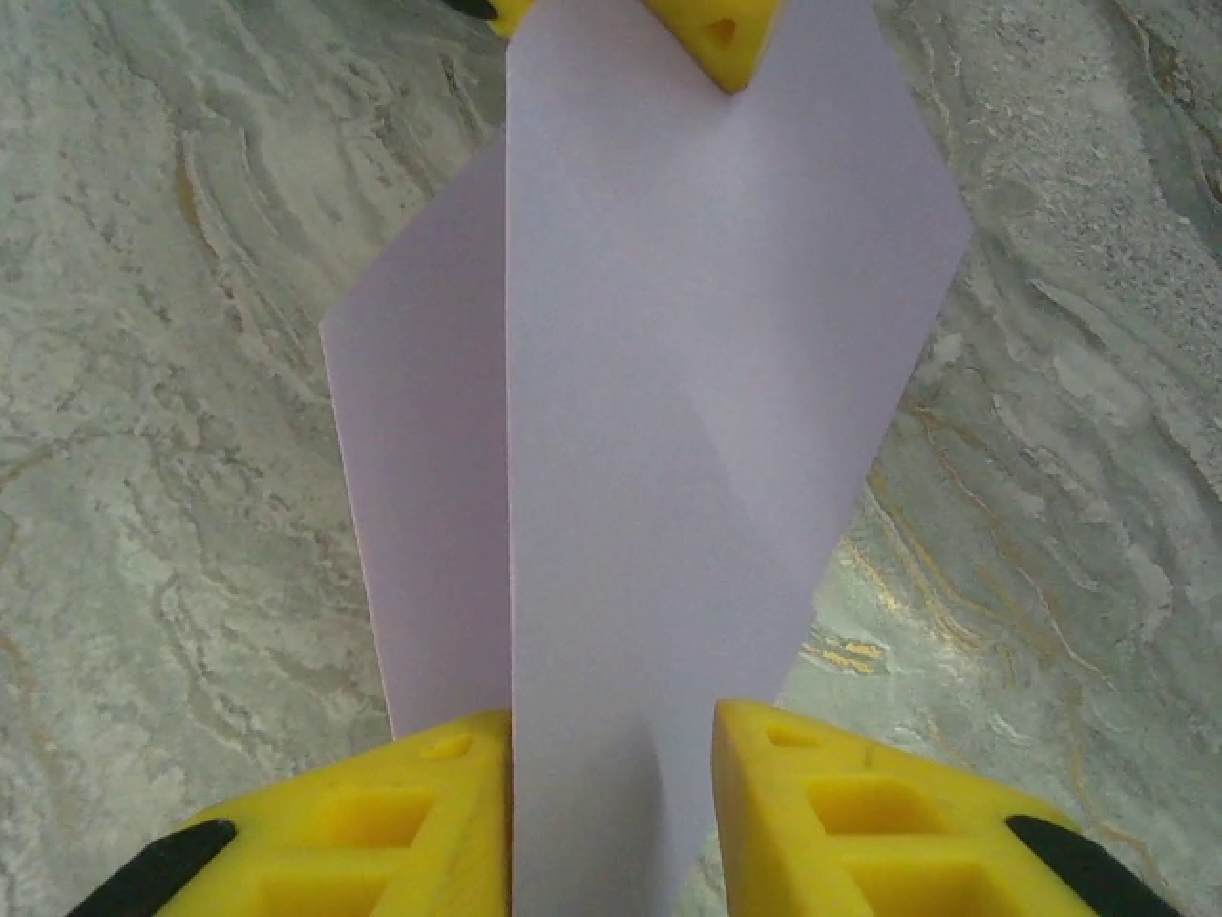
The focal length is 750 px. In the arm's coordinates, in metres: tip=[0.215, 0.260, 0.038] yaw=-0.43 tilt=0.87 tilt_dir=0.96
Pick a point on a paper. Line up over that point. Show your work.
Paper: pixel (728, 268)
Going straight down, the gripper lands at: (619, 742)
Offset right in the image ~ 0.015 m
Offset up in the image ~ 0.065 m
Image right, in the arm's axes = (cos(yaw), sin(yaw)) = (cos(-0.43), sin(-0.43)) = (0.909, -0.417)
Image up, in the arm's axes = (-sin(yaw), cos(yaw)) = (0.417, 0.909)
Move = offset right * image right + offset up * image up = 0.015 * (0.909, -0.417) + 0.065 * (0.417, 0.909) = (0.041, 0.053) m
New position = tip + move = (0.215, 0.260) + (0.041, 0.053) = (0.256, 0.313) m
Distance to move = sqrt(0.041**2 + 0.053**2) = 0.067 m
Lined up to begin with (within 0.02 m)? 0.067 >= 0.02, so no
